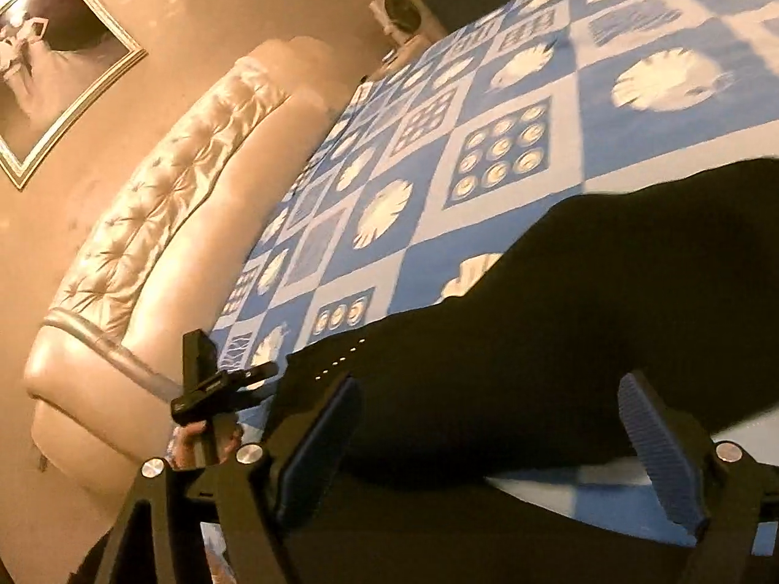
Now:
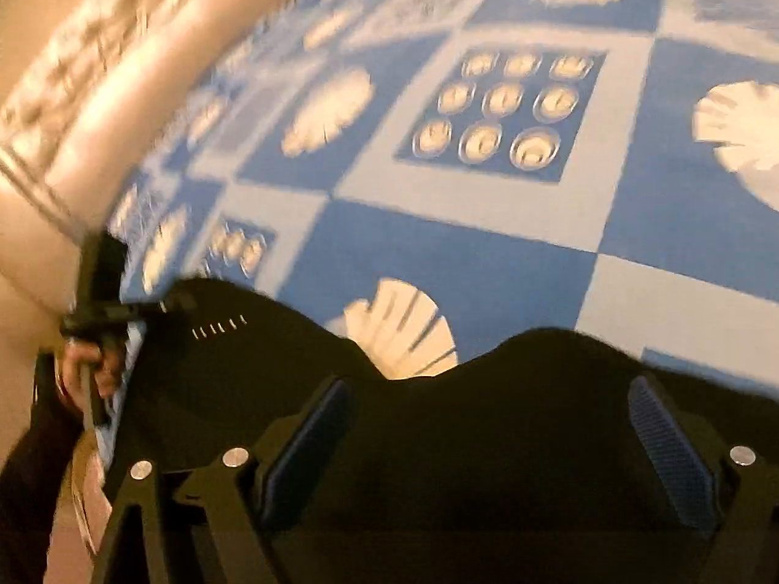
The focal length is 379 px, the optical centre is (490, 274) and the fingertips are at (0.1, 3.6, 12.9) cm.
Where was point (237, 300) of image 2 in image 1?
[353, 333]
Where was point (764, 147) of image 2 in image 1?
[660, 85]
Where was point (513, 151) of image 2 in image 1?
[516, 167]
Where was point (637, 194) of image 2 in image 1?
[596, 147]
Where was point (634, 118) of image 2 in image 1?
[579, 116]
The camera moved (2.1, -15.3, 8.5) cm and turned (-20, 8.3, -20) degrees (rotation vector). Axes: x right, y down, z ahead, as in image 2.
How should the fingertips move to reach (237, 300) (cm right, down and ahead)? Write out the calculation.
Match in image 1: (353, 333)
Lens distortion: noticeable, but triangulation still works here
With the camera's turn undone = (353, 333) rotated by (20, -8.3, 20) degrees = (293, 135)
Disparity in y = 135 - 300 = -165 px
Pixels from centre = 135 - 274 = -139 px
Depth = (focal length * move down - pixels from centre * move ahead) / disparity = (379 * (-15.3) - (-139) * 8.5) / (-165) = (-5798.7 - (-1181.5)) / (-165) = -4617.2 / (-165) = 28.0 cm
Right of the camera: about -22.5 cm
Down from the camera: about 2.3 cm
Offset = (right, down, depth) - fingertips = (-22.5, 2.3, 28.0) - (0.1, 3.6, 12.9) = (-22.6, -1.3, 15.1) cm
Would the fingertips close on that exact spot? no
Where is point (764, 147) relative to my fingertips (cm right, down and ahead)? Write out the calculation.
Match in image 1: (660, 85)
Lens distortion: noticeable, but triangulation still works here
With the camera's turn undone = (660, 85) rotated by (20, -8.3, 20) degrees = (717, -15)
Disparity in y = -15 - 147 = -162 px
Pixels from centre = -15 - 274 = -289 px
Depth = (focal length * move down - pixels from centre * move ahead) / disparity = (379 * (-15.3) - (-289) * 8.5) / (-162) = (-5798.7 - (-2456.5)) / (-162) = -3342.2 / (-162) = 20.6 cm
Right of the camera: about 19.5 cm
Down from the camera: about -9.1 cm
Offset = (right, down, depth) - fingertips = (19.5, -9.1, 20.6) - (0.1, 3.6, 12.9) = (19.4, -12.7, 7.7) cm
Would the fingertips close on that exact spot? no
